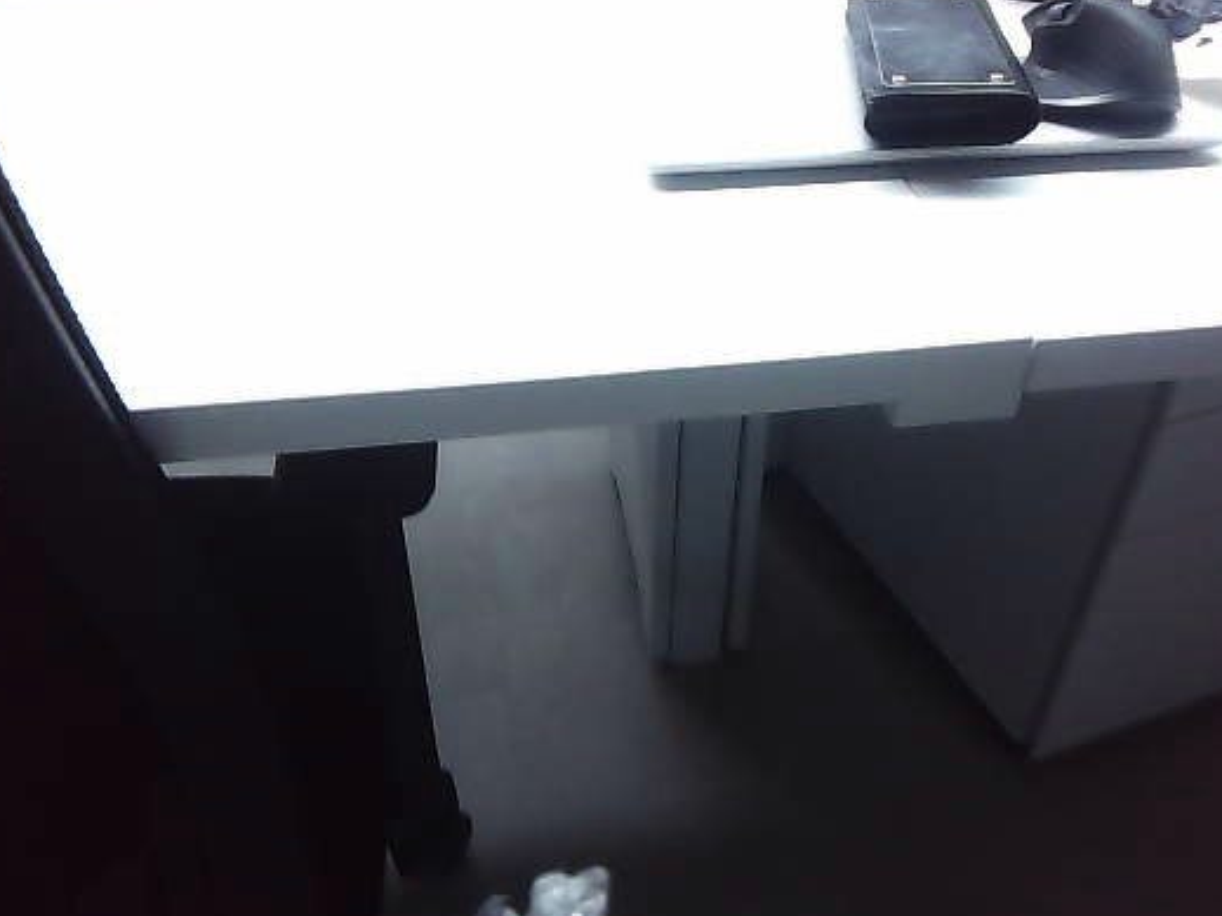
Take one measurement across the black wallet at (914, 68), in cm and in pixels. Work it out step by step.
Physical span ≈ 8.1 cm
Opposite edges: (857, 71), (1017, 65)
Span in the image = √((1017 - 857)² + (71 - 65)²) = 160 px
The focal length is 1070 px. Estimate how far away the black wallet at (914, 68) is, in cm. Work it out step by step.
Depth = focal length · physical span / span in the image = 1070 · 8.1 / 160 = 54.2 cm
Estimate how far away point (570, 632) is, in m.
1.493
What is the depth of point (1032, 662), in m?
1.188
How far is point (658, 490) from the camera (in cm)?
126.0
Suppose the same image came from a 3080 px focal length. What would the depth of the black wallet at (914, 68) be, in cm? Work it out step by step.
Depth = focal length · physical span / span in the image = 3080 · 8.1 / 160 = 155.9 cm
